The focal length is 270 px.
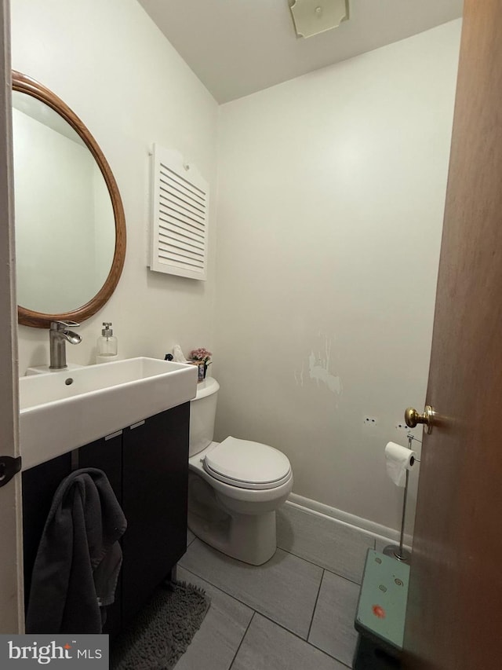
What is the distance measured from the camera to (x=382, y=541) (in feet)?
4.69

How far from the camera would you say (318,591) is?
116 centimetres

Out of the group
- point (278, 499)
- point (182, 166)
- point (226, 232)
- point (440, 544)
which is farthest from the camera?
point (226, 232)

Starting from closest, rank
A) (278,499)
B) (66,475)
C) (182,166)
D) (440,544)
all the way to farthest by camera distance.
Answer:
1. (440,544)
2. (66,475)
3. (278,499)
4. (182,166)

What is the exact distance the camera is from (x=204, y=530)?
1399 mm

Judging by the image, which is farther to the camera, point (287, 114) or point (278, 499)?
point (287, 114)

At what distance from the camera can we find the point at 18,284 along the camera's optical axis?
2.83ft

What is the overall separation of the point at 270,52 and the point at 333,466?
224 centimetres

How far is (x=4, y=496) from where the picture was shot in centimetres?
39

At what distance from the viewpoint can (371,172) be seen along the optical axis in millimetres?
1368

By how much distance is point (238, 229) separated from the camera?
5.63ft

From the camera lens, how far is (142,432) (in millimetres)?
886

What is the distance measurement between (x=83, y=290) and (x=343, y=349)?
1.28 metres

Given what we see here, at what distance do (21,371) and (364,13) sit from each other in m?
2.00

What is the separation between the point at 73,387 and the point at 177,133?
1367 millimetres

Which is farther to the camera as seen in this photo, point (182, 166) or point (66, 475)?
point (182, 166)

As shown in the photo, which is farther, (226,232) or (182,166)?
(226,232)

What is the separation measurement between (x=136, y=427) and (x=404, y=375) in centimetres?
125

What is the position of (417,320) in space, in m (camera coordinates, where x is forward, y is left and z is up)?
(1.31, -0.82, 0.07)

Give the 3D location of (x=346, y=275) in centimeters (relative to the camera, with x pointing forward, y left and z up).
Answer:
(145, -52, 32)

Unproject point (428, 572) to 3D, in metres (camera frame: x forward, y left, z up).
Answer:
(0.59, -0.39, -0.52)

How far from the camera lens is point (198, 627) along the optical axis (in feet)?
3.26

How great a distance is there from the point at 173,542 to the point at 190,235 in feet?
4.80
